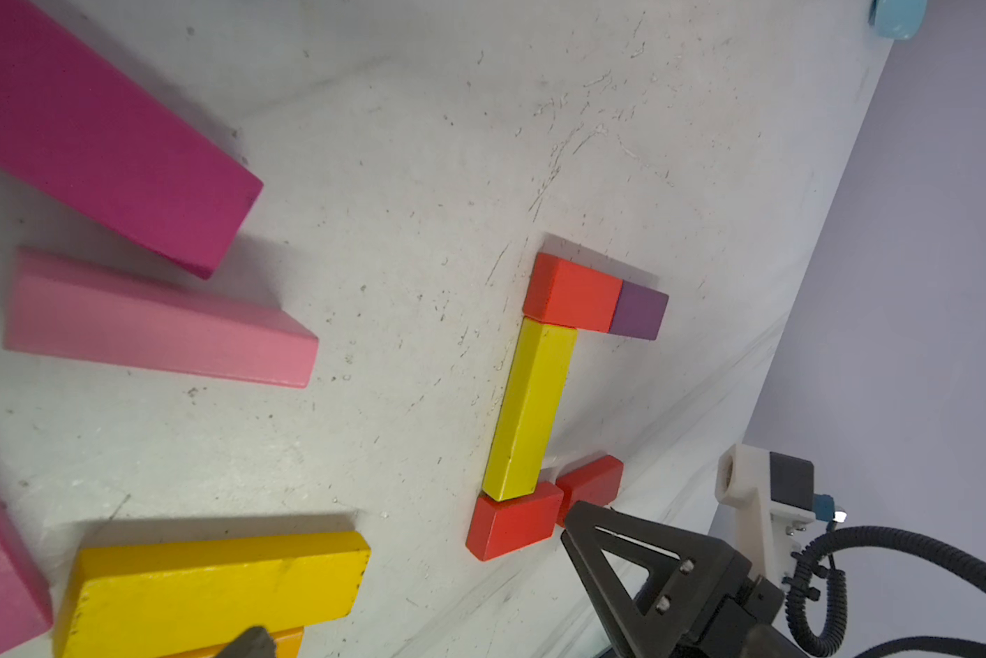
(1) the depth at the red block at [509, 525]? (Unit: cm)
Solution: From the lens, the red block at [509, 525] is about 25.7 centimeters away.
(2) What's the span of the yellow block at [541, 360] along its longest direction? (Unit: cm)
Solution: Measured along its longest side, the yellow block at [541, 360] is about 8.8 centimeters.
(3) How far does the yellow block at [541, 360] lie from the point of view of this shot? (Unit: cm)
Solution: The depth of the yellow block at [541, 360] is 23.0 centimeters.
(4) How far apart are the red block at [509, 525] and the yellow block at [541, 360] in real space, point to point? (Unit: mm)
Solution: The vector from the red block at [509, 525] to the yellow block at [541, 360] has a length of 89 millimeters.
